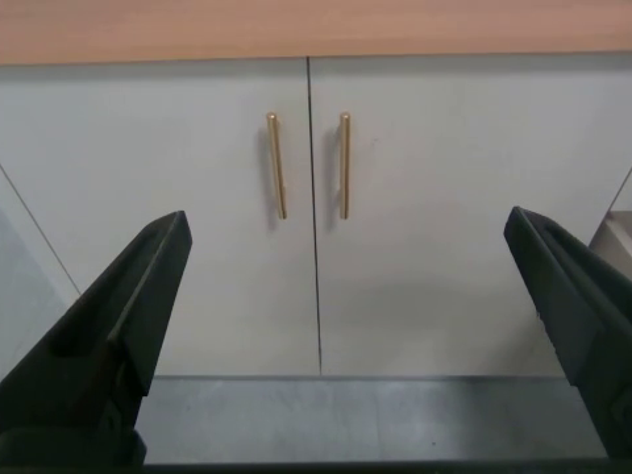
[INFO] deeper object, pixel (626, 124) vs the cabinet doors at (425, 263): the cabinet doors at (425, 263)
[INFO] estimated depth of pixel (100, 235): 63.7 cm
[INFO] distance camera to pixel (452, 385): 102.4 cm
[INFO] pixel (462, 221) camera range: 61.7 cm
[INFO] pixel (44, 144) depth value: 53.0 cm
[INFO] further back: pixel (41, 296) or pixel (528, 378): pixel (528, 378)
[INFO] d(pixel (44, 144), the cabinet doors at (425, 263)): 55.5 cm
[INFO] distance pixel (452, 385) to pixel (626, 124): 71.5 cm
